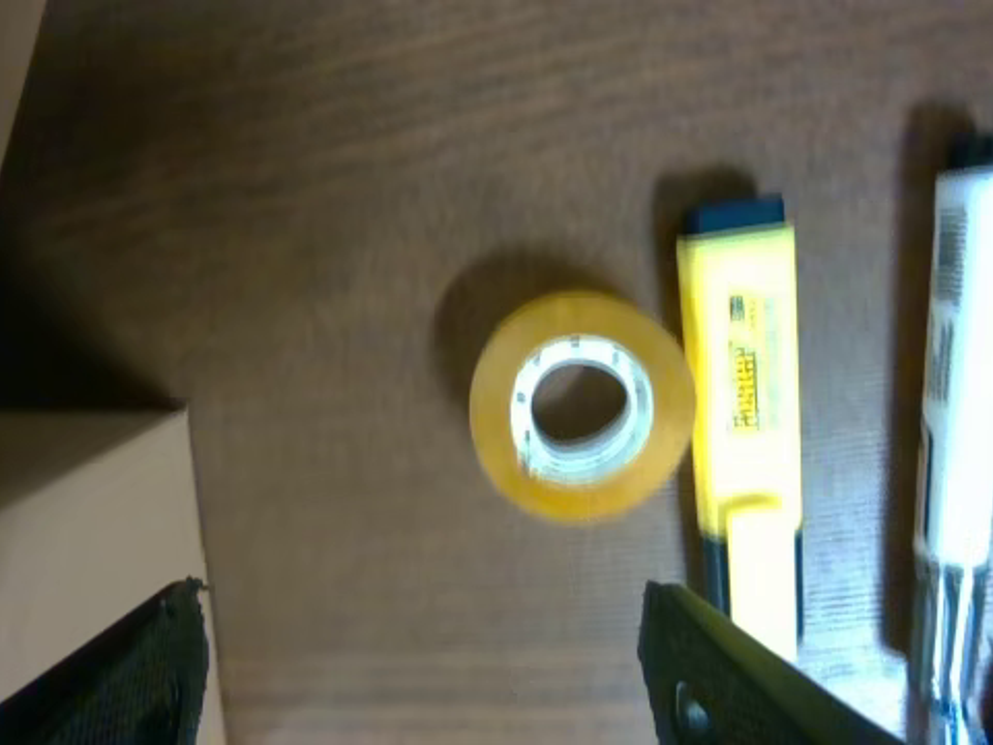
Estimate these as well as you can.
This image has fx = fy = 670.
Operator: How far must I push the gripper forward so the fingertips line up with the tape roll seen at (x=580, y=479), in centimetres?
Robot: approximately 7.1 centimetres
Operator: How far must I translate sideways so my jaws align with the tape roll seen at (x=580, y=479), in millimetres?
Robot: right by 38 millimetres
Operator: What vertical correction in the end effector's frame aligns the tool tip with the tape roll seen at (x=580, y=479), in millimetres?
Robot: down by 24 millimetres
